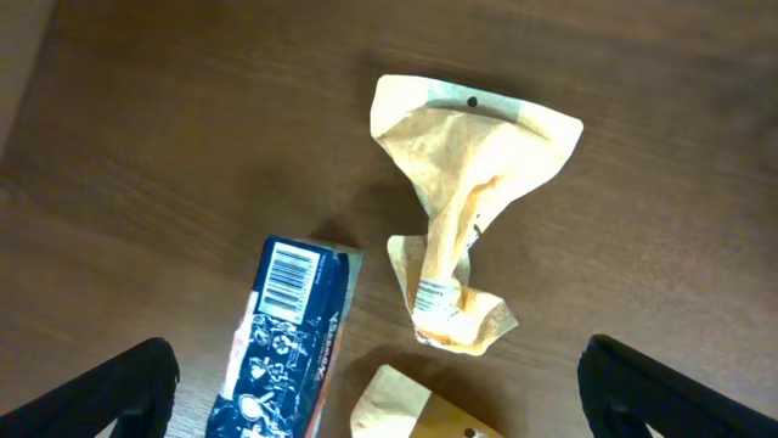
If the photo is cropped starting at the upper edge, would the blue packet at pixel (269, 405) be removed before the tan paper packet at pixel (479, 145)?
No
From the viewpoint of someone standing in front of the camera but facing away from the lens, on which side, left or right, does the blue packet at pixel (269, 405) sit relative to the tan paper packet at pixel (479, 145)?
Left
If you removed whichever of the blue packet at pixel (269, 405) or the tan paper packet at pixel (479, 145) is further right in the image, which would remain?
The blue packet
